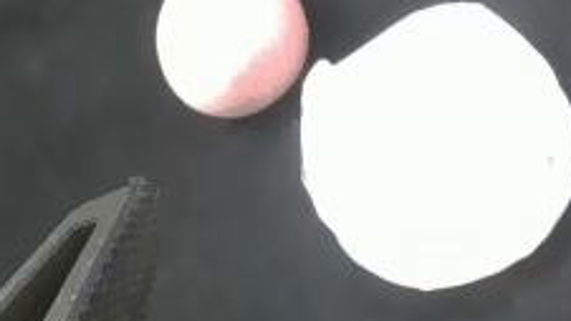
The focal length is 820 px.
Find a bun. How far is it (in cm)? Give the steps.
Position in the image: (233, 39)
Opposite edges: (157, 37), (309, 37)
Size in the image = 309 - 157 = 152 px
True size: about 6.6 cm
Distance = focal length * true size / size in the image = 820 * 6.6 / 152 = 35.6 cm
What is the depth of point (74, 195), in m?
0.40
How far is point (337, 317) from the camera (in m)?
0.32
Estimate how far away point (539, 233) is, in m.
0.30
